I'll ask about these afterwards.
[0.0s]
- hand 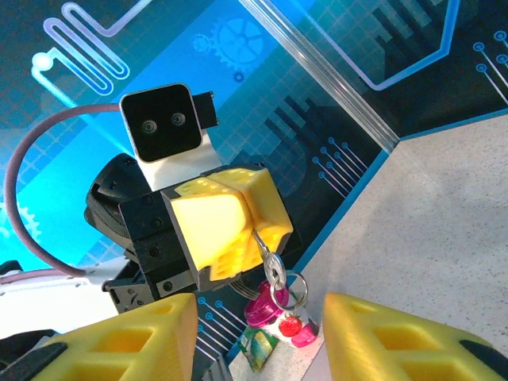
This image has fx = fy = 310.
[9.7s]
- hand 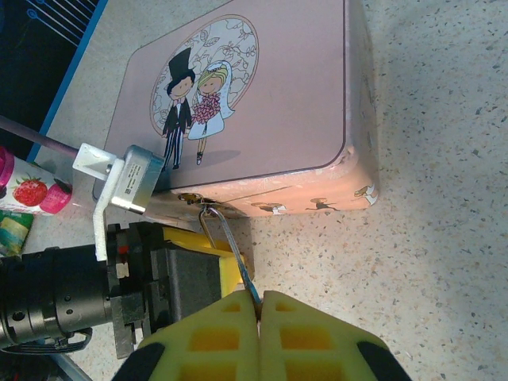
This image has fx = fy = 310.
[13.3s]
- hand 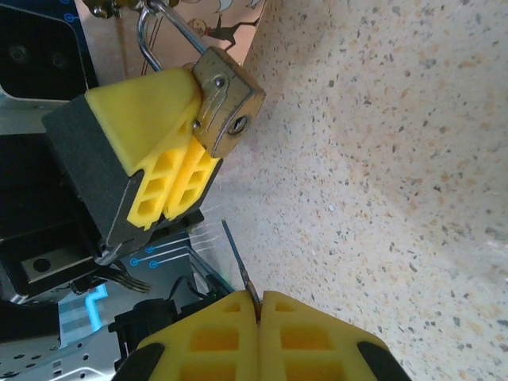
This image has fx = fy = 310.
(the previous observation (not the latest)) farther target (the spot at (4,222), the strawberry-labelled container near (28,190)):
The spot at (4,222).
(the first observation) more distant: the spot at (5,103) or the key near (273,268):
The spot at (5,103).
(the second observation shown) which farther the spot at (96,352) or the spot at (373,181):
The spot at (96,352).
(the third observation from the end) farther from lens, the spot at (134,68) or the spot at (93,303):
The spot at (134,68).
